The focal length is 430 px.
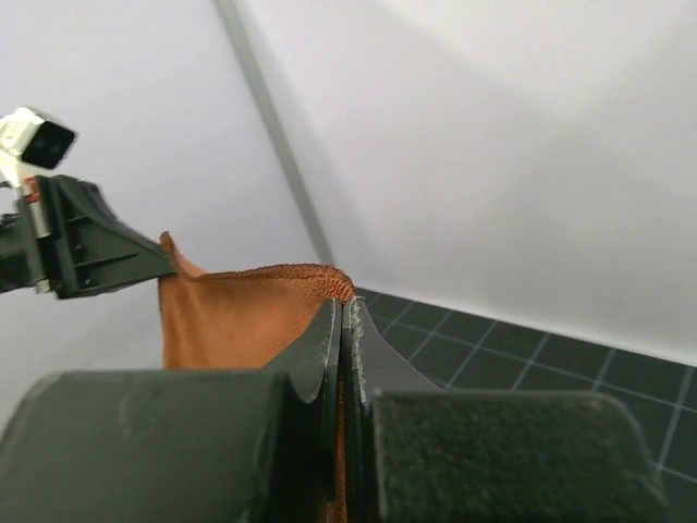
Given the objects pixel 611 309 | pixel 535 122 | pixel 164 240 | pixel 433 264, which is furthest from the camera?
pixel 433 264

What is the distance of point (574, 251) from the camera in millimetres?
699

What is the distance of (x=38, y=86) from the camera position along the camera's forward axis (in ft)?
2.270

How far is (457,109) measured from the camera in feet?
2.288

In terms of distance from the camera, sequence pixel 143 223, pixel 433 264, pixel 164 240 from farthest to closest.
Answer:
pixel 433 264 → pixel 143 223 → pixel 164 240

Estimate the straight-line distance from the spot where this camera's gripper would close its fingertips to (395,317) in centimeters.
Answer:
84.8

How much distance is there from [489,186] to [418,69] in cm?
23.1

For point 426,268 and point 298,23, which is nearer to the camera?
point 298,23

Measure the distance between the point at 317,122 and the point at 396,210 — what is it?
26.1cm

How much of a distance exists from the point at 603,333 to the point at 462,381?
0.263 metres

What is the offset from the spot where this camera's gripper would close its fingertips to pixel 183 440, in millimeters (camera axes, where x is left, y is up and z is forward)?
(10, 5, -118)

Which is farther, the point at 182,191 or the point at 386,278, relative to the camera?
the point at 386,278

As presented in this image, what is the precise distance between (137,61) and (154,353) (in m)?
0.574

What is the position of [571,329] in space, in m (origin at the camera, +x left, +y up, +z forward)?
(-0.406, -0.126, 0.779)

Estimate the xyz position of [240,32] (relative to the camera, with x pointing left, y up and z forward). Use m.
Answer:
(0.236, 0.491, 0.909)

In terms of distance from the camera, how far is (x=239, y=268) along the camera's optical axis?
100.7cm

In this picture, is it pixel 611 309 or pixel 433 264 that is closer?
pixel 611 309

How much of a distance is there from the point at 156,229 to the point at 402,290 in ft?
1.901

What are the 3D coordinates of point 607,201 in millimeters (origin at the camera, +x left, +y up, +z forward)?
(-377, 88, 620)

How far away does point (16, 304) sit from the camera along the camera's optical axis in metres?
0.712

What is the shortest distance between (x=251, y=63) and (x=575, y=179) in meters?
0.707

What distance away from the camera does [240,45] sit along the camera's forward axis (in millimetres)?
916

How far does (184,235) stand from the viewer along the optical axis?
0.903 m

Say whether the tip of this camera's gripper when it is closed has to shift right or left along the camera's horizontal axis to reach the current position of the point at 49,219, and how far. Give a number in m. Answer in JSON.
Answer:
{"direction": "left", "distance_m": 0.233}

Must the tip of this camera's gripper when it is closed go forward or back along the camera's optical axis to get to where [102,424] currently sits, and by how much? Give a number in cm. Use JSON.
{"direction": "back", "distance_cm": 11.7}

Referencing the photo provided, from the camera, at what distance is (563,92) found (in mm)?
579

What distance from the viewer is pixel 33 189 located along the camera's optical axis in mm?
329
